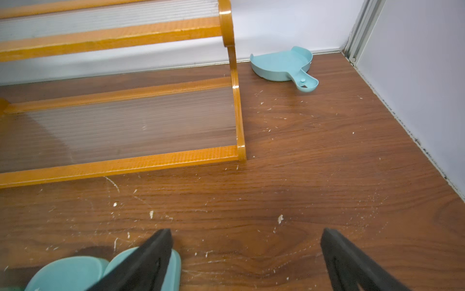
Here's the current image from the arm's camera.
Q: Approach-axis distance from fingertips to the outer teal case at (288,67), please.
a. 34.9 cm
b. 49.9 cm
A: a
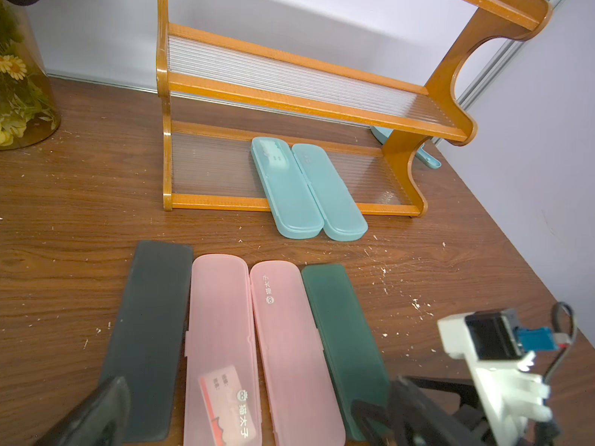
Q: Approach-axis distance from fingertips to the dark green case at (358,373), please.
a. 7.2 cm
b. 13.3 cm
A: b
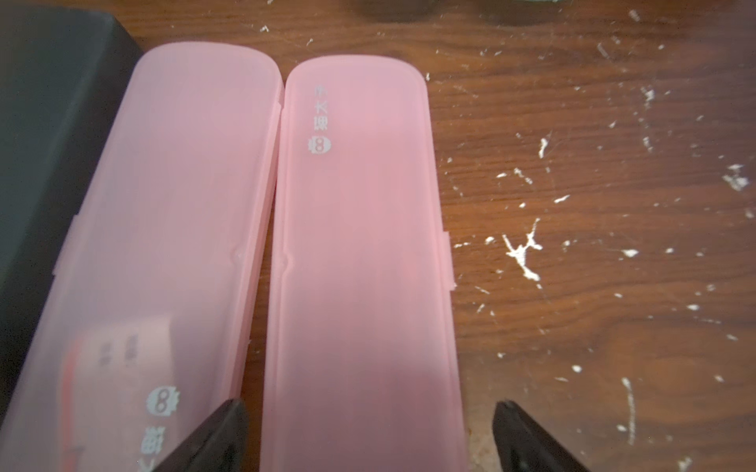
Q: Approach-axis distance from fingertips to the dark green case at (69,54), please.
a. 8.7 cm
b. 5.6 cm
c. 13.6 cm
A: a
